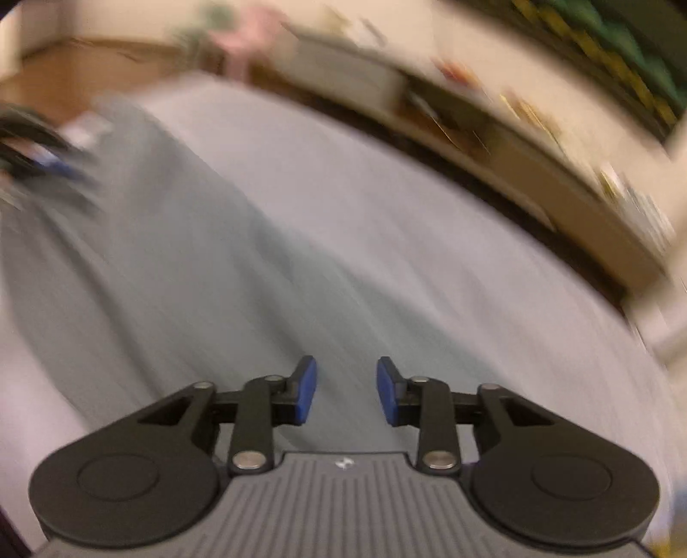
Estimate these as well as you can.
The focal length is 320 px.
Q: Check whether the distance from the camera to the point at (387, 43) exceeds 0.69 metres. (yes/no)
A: yes
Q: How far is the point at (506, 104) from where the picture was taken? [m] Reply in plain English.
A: The point at (506, 104) appears at a camera distance of 1.30 metres.
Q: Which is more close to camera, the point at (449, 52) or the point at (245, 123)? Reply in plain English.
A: Of the point at (449, 52) and the point at (245, 123), nearest the camera position is the point at (245, 123).
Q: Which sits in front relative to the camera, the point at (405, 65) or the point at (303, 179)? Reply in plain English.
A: Comparing the point at (405, 65) with the point at (303, 179), the nearer to the camera is the point at (303, 179).
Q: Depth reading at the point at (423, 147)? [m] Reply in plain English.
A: In camera coordinates, the point at (423, 147) has a depth of 1.57 metres.
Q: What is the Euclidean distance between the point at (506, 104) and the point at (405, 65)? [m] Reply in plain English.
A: In the real scene, the point at (506, 104) and the point at (405, 65) are separated by 0.60 metres, point to point.
